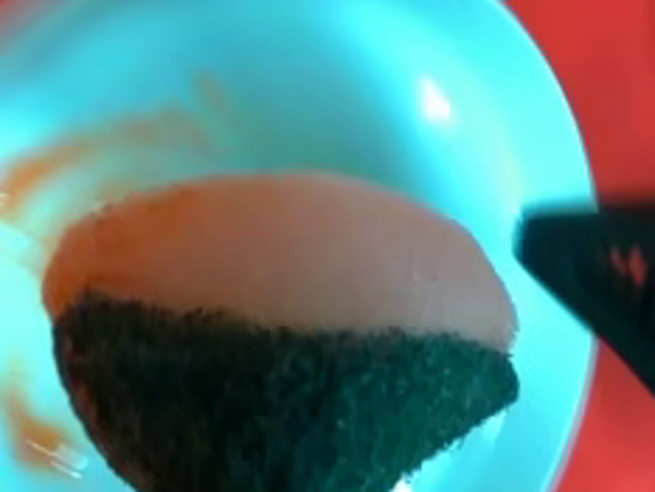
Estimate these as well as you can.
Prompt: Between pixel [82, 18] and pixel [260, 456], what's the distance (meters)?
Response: approximately 0.124 meters

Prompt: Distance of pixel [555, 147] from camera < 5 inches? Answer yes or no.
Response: no

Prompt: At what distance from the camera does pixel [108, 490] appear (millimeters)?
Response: approximately 197 millimeters

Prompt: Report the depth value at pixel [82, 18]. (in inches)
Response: approximately 6.8 inches

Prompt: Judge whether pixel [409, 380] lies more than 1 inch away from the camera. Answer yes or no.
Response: yes

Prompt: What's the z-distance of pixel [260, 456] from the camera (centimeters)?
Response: approximately 7.2 centimeters

